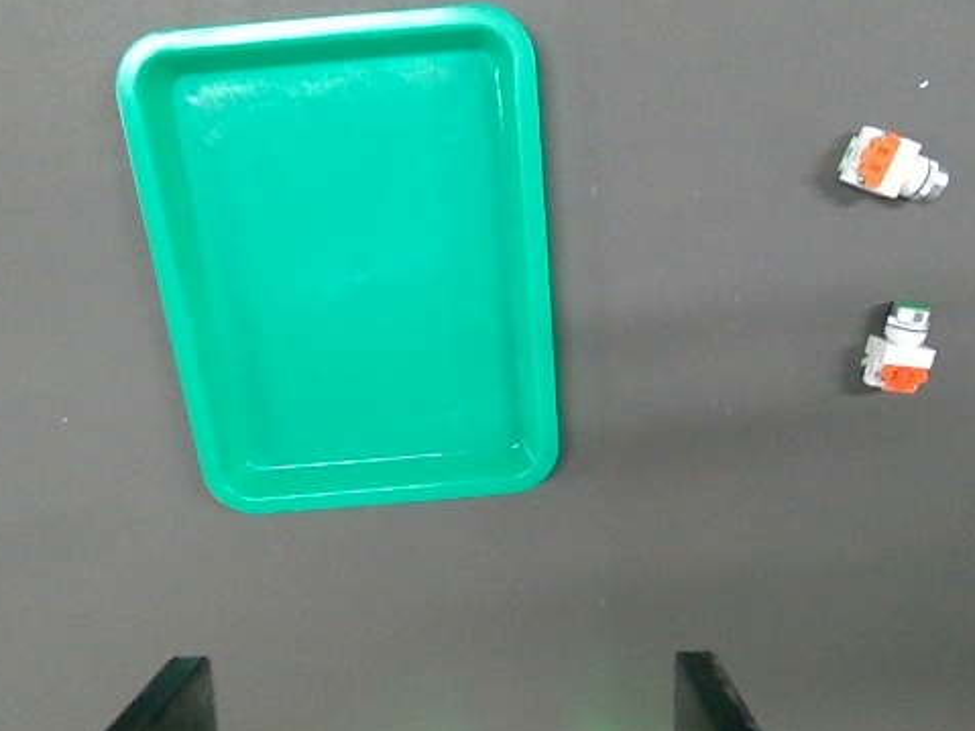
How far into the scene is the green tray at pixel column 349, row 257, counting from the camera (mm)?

It's 555mm away.

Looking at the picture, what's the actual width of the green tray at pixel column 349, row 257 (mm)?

264mm wide.

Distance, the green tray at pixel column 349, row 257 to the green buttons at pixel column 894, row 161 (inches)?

I get 14.6in.

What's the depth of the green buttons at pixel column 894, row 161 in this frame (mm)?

Depth: 515mm.

